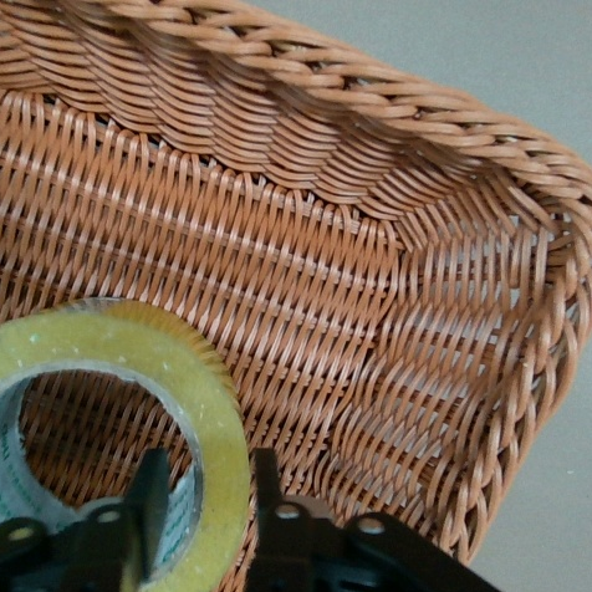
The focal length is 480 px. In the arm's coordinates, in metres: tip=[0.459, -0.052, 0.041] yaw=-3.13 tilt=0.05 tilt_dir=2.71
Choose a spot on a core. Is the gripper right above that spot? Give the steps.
Core: at (0, 460)
Going straight down, the gripper lands at: (210, 475)
Error right in the picture: about -0.081 m
Error up in the picture: about -0.004 m
Picture right, in the arm's axes = (cos(yaw), sin(yaw)) = (cos(-3.13), sin(-3.13)) = (-1.000, -0.012)
Picture up, in the arm's axes = (-sin(yaw), cos(yaw)) = (0.012, -1.000)
Move = error right * picture right + error up * picture up = -0.081 * (-1.000, -0.012) + (-0.004) * (0.012, -1.000) = (0.081, 0.005) m
Goal = tip + move = (0.459, -0.052) + (0.081, 0.005) = (0.540, -0.047) m
Distance to move = sqrt(0.081^2 + 0.005^2) = 0.081 m
Lined up (within 0.02 m)? 0.081 >= 0.02, so no
